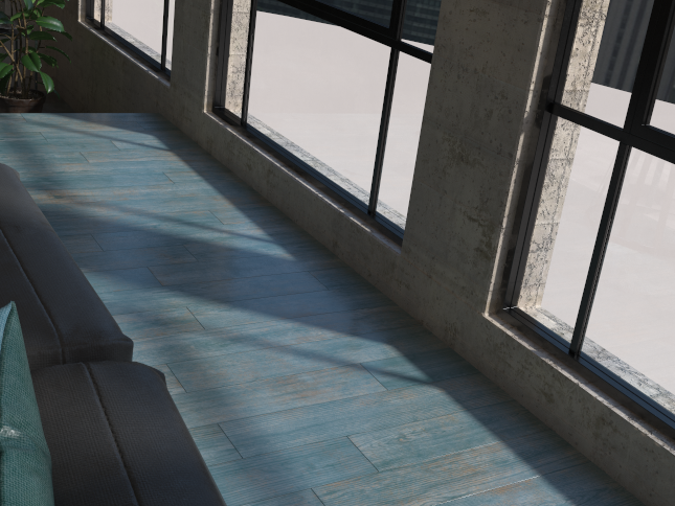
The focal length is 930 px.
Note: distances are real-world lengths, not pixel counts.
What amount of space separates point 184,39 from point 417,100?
1.95 m

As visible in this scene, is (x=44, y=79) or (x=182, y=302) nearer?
(x=182, y=302)

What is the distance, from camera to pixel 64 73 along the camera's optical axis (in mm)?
6686

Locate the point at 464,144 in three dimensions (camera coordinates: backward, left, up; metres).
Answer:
(-2.74, -0.38, 0.32)

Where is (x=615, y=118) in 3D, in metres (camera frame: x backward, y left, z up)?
(-2.31, -0.70, 0.34)

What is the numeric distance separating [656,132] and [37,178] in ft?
8.49

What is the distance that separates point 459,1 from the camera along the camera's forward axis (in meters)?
2.70

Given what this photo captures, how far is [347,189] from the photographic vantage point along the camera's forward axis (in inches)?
138

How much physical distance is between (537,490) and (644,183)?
0.80 m

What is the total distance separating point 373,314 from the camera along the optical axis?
120 inches

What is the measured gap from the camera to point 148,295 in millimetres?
2973

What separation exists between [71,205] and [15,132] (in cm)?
98

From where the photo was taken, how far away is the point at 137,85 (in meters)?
5.31

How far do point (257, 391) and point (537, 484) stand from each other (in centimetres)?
77

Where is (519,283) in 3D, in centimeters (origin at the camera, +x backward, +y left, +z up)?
(-268, -53, -9)

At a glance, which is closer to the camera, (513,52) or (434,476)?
(434,476)

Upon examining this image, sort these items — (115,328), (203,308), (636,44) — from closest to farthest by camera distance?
(115,328) → (636,44) → (203,308)

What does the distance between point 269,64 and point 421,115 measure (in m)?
1.16

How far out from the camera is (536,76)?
2.47 m

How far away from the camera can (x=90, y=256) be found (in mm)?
3194

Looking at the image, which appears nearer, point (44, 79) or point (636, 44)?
point (636, 44)

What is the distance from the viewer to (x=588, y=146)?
7.86 feet

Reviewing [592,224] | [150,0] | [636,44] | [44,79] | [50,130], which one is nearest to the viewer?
[636,44]
